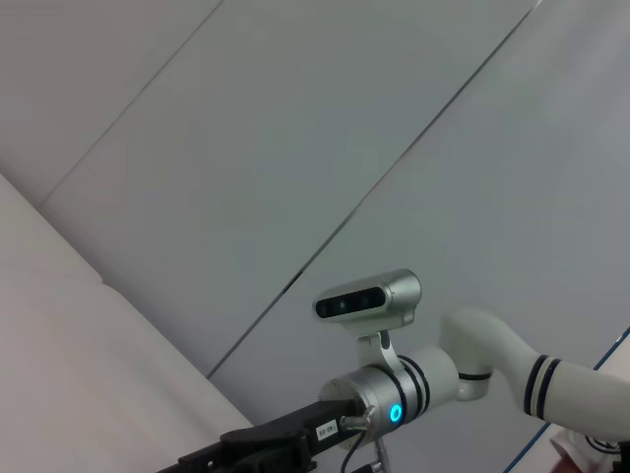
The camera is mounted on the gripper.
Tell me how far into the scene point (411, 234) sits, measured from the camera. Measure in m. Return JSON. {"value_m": 0.862}
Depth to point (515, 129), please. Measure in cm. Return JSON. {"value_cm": 86.1}
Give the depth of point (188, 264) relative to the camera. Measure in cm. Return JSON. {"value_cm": 91.4}
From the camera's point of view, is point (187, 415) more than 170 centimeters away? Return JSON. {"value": false}
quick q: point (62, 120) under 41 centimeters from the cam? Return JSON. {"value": false}
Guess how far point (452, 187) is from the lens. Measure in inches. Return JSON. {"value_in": 34.0}
